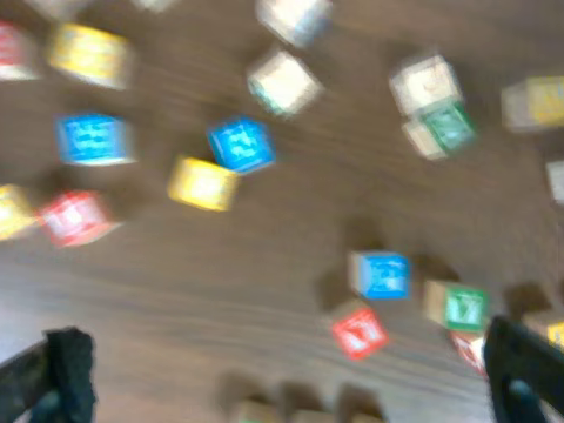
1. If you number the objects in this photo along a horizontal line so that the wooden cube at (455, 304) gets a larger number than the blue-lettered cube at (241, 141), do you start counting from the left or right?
Left.
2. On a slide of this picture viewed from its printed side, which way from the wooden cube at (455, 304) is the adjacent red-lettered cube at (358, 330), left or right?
Left.
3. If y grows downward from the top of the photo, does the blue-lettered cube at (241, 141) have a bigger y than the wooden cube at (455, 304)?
No.
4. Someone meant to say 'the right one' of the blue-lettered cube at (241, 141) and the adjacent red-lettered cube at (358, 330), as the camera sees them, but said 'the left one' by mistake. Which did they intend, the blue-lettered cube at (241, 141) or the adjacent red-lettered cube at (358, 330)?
The adjacent red-lettered cube.
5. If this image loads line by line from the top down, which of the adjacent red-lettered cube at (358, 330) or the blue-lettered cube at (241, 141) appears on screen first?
The blue-lettered cube.
